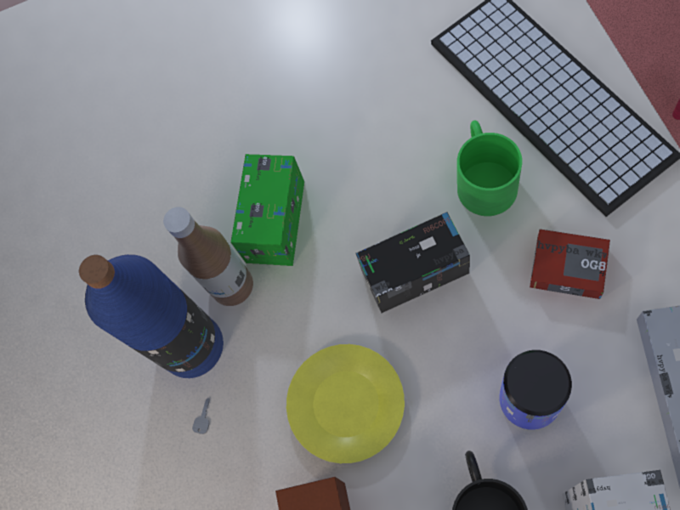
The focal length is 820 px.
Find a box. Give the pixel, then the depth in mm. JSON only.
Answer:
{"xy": [414, 262], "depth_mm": 1007}

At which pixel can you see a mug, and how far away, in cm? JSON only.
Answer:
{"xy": [488, 170], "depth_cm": 110.9}

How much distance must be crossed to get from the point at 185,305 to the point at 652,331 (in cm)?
54.8

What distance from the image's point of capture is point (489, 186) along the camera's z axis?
110.1 cm

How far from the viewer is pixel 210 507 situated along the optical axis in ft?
3.312

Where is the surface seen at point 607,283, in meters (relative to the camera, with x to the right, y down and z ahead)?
(0.339, 0.036, 1.037)

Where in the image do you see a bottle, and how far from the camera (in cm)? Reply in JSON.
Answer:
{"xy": [209, 258], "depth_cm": 95.5}

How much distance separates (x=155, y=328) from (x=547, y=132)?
0.582 meters

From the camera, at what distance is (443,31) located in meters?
1.182

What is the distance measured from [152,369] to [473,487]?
441 millimetres

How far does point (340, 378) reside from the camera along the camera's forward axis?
103.8cm

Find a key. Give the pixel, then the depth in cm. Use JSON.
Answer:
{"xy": [201, 421], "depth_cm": 104.5}

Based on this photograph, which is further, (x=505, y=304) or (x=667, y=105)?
(x=667, y=105)

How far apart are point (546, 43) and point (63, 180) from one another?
2.372 ft

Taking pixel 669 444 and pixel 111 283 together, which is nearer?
pixel 111 283

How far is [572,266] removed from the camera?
1021 millimetres

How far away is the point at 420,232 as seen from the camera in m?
1.019

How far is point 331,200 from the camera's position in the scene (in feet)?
3.708

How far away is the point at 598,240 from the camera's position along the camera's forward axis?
1.028 meters

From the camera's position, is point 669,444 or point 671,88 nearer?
point 669,444

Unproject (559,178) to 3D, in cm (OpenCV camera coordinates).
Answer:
(29.4, -10.2, 109.5)
